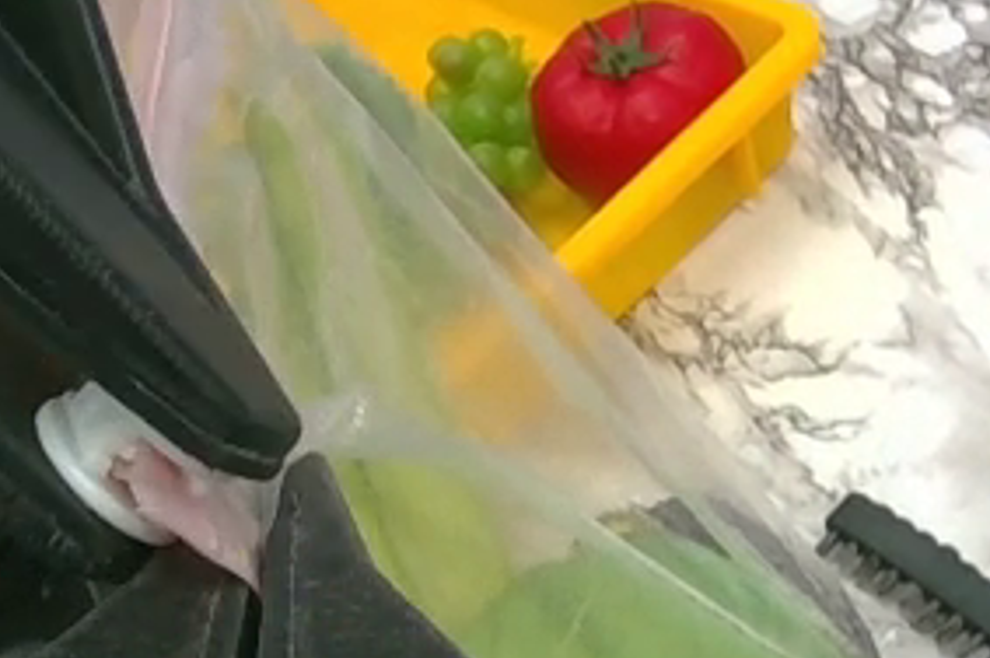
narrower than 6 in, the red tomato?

yes

